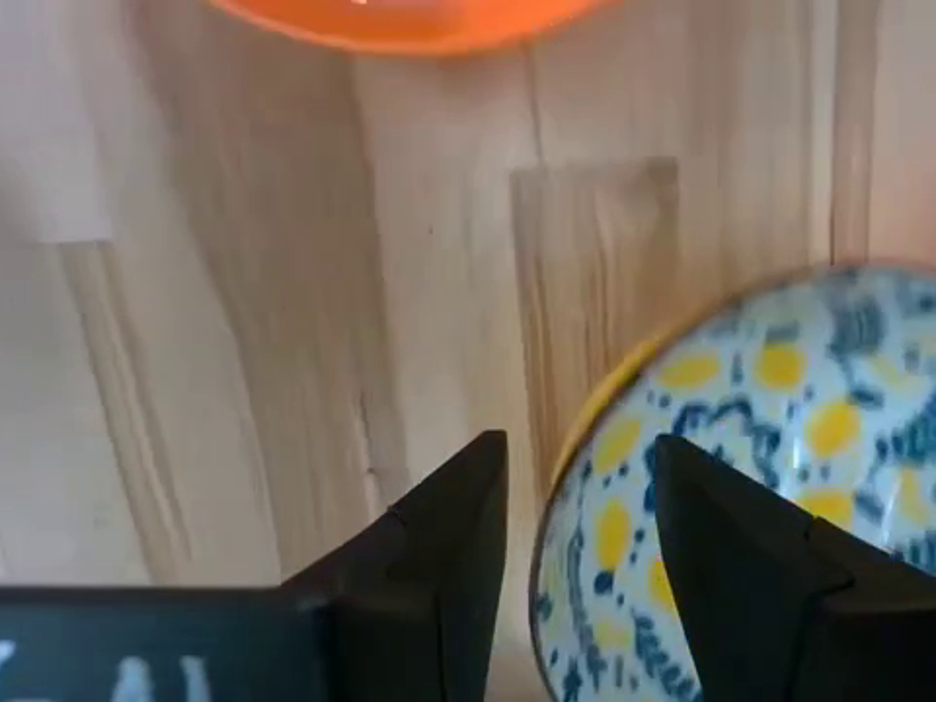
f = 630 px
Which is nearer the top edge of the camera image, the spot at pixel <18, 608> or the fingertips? The fingertips are closer to the top edge than the spot at pixel <18, 608>.
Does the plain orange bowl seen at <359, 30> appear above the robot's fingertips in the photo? Yes.
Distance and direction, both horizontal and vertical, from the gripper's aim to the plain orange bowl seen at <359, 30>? Move 4.7 centimetres to the left and 7.5 centimetres up.
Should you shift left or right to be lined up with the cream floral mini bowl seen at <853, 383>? I'd say right.
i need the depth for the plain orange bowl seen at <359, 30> That's 12.9 centimetres.
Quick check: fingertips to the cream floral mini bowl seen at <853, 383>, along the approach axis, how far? 4.5 centimetres from the fingertips.
